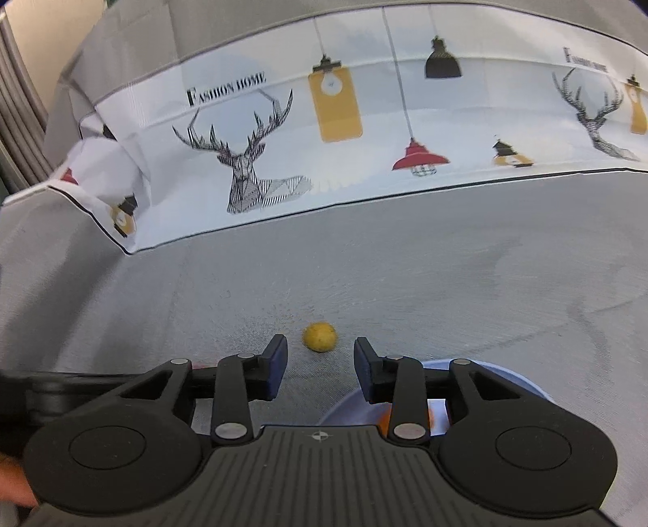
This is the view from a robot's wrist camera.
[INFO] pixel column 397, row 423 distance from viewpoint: 2.4 inches
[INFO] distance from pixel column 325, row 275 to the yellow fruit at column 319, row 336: 3.1 inches
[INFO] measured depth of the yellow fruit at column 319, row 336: 9.6 inches
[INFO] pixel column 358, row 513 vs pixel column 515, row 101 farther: pixel column 515, row 101
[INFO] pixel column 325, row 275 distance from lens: 11.9 inches
